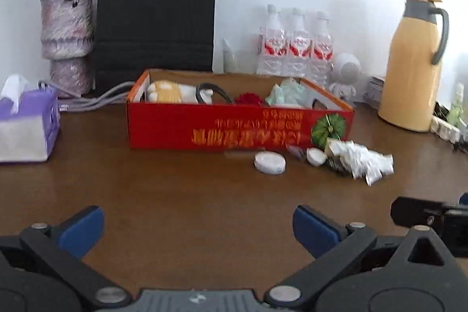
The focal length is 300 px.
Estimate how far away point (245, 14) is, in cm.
67.7
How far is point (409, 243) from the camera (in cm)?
6.9
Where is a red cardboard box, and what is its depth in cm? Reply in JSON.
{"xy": [154, 125], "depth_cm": 39.1}
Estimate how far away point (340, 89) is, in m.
0.692
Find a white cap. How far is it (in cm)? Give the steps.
Location: (270, 163)
Edges: (254, 163), (286, 163)
Apparent size = 286 - 254 = 32 px
True size: about 4.2 cm
Depth = focal length * true size / apparent size = 300 * 4.2 / 32 = 39.4 cm
